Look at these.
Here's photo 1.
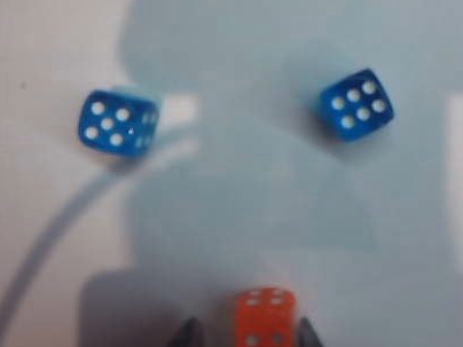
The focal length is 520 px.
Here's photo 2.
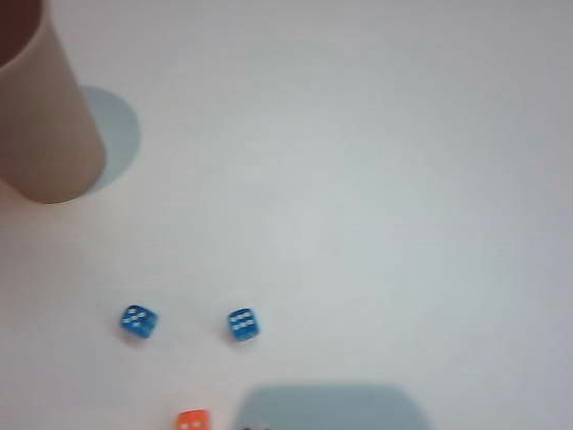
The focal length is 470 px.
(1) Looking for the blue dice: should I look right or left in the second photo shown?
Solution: left
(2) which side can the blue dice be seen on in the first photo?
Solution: right
